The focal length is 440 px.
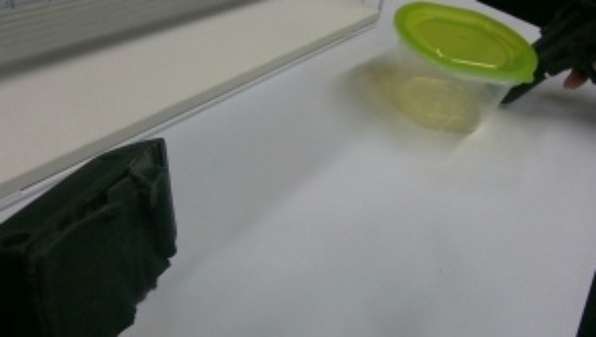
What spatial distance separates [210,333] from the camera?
0.192m

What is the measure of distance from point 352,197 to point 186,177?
9.4 cm

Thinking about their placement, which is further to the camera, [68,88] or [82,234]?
[68,88]

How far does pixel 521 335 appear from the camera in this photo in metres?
0.205

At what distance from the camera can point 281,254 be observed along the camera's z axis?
0.735ft

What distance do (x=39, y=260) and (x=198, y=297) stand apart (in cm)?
15.1

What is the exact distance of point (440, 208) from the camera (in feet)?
0.851

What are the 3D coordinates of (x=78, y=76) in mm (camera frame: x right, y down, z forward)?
(-134, -57, 284)

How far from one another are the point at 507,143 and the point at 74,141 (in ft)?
0.929

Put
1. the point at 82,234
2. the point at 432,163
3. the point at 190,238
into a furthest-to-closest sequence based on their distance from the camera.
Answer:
the point at 432,163
the point at 190,238
the point at 82,234

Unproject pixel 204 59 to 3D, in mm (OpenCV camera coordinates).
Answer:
(-65, -77, 317)

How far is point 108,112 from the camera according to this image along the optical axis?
264 millimetres

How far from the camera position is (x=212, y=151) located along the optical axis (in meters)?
0.271

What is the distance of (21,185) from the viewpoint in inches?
8.97

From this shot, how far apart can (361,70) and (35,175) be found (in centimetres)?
23.9

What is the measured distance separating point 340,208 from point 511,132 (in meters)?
0.169

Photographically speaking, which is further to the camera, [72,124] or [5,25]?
[5,25]

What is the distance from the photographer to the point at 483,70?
0.949ft

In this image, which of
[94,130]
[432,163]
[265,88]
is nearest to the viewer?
[94,130]

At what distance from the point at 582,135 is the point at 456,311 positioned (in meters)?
0.223

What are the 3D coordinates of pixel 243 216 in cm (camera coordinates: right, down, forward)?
(-2.8, 2.5, 23.9)

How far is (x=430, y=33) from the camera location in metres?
0.330

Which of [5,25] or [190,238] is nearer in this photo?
[190,238]
